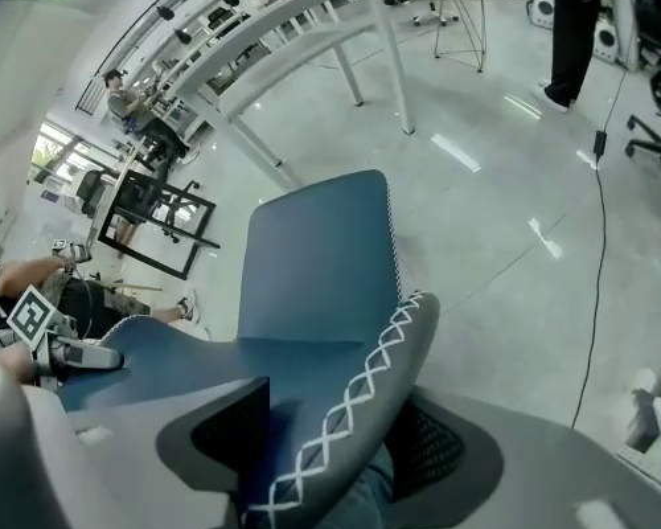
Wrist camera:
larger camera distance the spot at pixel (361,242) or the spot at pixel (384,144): the spot at pixel (384,144)
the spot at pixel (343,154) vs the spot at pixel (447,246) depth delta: 368 millimeters
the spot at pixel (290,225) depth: 467 millimeters
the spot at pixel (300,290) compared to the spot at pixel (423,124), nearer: the spot at pixel (300,290)
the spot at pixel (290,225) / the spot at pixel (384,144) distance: 838 millimeters
